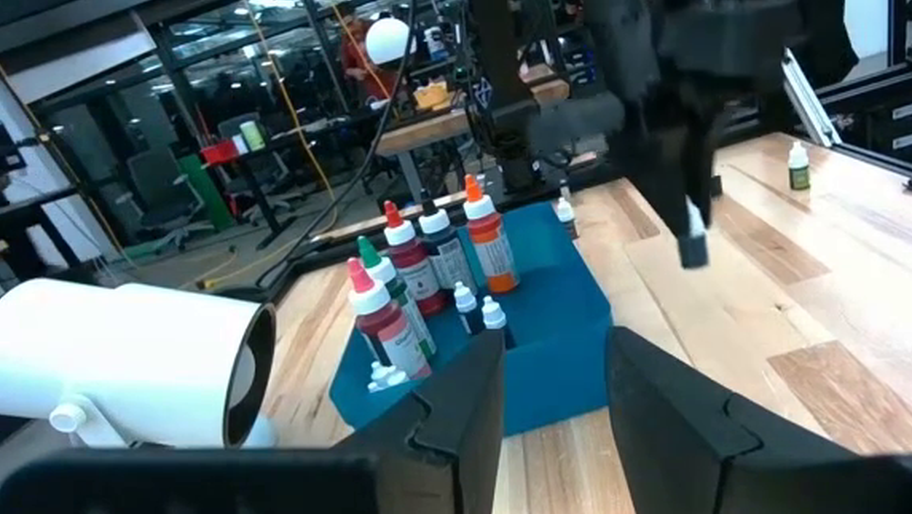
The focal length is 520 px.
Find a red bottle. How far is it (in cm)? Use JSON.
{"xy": [391, 337], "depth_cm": 37.7}
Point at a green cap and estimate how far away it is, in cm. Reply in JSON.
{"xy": [373, 264], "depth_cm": 39.7}
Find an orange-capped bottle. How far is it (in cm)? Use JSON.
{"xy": [487, 233], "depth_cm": 48.1}
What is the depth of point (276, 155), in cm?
363.3
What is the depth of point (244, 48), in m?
3.66
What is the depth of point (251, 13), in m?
3.53
